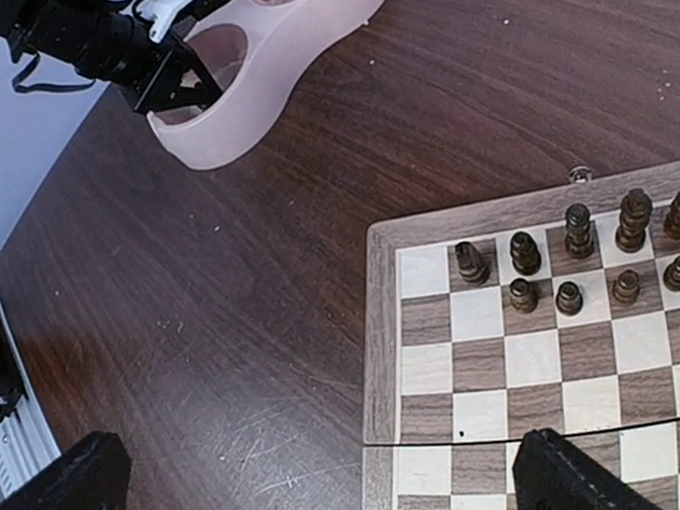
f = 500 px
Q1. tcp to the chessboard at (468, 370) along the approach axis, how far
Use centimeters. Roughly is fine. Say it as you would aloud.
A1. fourteen centimetres

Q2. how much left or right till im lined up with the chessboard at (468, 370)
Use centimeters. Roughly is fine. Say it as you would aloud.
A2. right by eight centimetres

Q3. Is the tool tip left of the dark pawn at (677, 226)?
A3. yes

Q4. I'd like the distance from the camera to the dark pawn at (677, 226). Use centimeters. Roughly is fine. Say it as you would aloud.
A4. twenty-two centimetres

